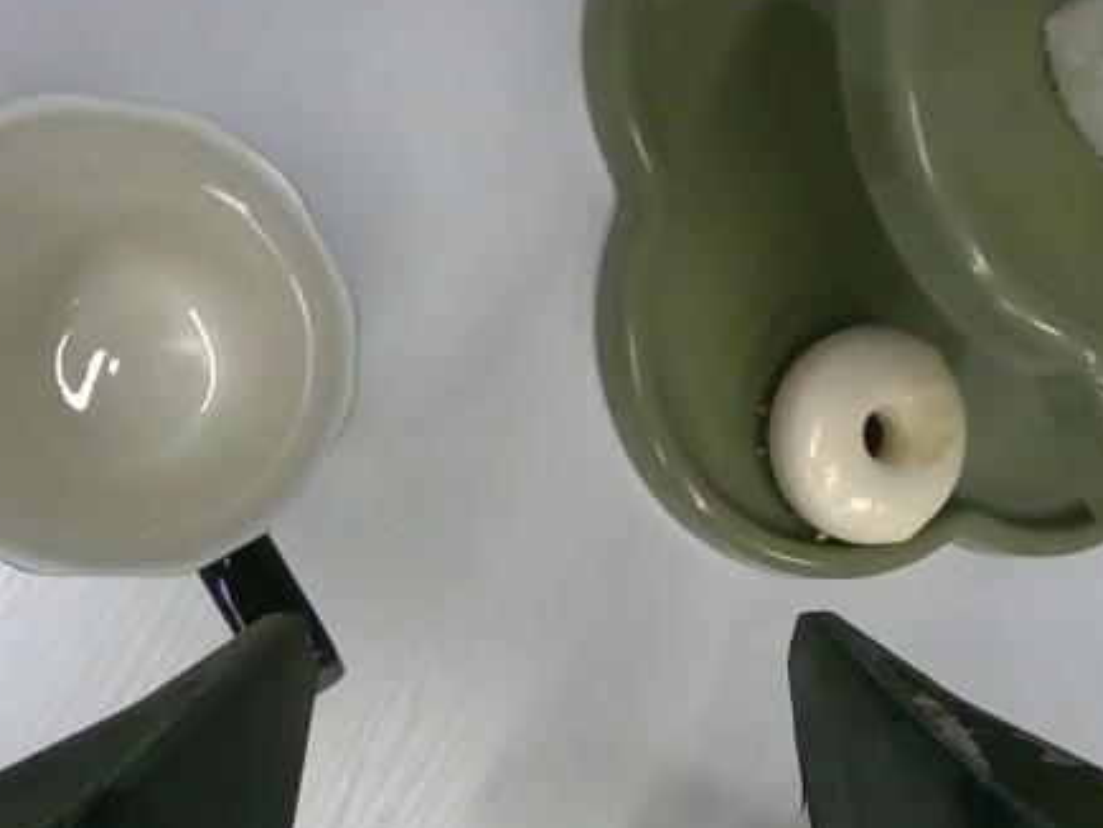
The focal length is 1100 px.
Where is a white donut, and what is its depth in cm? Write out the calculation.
Location: (865, 407)
Endpoints: (867, 328), (867, 542)
Size in pixels = 542 − 328 = 214 px
True size ≈ 6.7 cm
Depth = focal length × true size ÷ size in pixels = 1100 × 6.7 ÷ 214 = 34.4 cm
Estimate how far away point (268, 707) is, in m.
0.125
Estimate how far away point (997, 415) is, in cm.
39.0
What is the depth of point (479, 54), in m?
0.329
